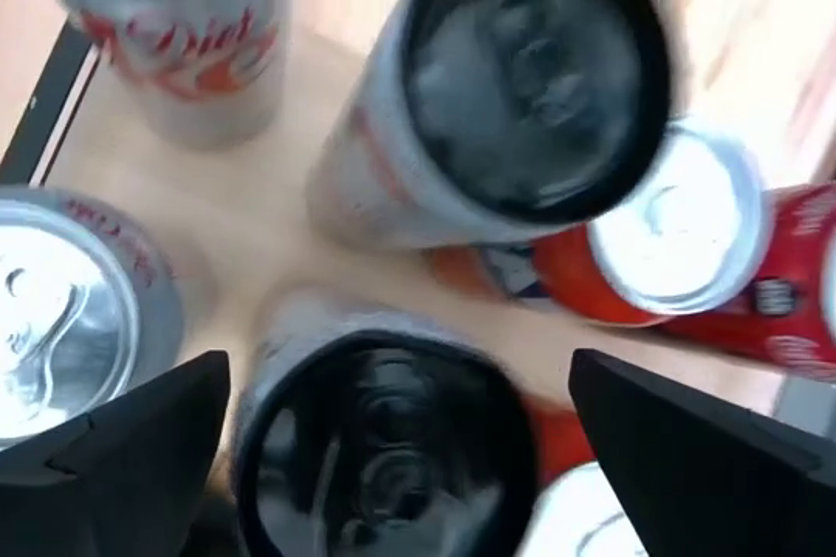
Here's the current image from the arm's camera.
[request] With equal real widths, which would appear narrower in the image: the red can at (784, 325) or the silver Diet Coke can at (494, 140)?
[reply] The red can
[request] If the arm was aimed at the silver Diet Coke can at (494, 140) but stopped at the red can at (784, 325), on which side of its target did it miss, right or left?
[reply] Right
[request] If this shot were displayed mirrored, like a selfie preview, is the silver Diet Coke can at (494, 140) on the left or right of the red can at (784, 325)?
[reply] Right
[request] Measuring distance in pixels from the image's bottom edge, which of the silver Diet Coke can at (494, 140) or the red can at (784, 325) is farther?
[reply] The silver Diet Coke can
